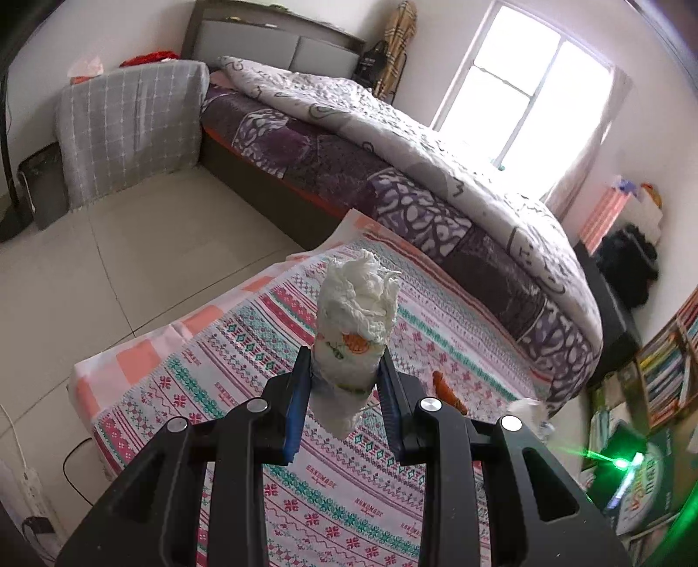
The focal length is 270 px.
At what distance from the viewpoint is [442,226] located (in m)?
0.581

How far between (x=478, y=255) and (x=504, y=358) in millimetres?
235

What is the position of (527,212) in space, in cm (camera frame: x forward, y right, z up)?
(96.0, 82.2, 34.3)

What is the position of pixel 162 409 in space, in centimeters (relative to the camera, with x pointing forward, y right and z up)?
(23.0, -20.5, -13.6)

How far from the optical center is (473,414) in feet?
1.182

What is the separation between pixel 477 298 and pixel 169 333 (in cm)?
58.9

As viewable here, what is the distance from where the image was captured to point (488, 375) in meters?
0.409

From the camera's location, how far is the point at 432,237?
584mm

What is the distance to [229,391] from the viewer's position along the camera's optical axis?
10.86 inches

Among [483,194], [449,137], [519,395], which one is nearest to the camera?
[519,395]

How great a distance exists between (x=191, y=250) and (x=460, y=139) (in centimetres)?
251.0

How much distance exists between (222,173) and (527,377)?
124.4 centimetres

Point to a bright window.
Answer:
(524, 87)

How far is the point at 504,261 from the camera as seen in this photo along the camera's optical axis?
0.552m

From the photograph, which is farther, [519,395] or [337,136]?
[337,136]

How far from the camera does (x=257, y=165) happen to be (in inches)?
31.01

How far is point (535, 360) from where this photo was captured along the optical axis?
0.512 meters
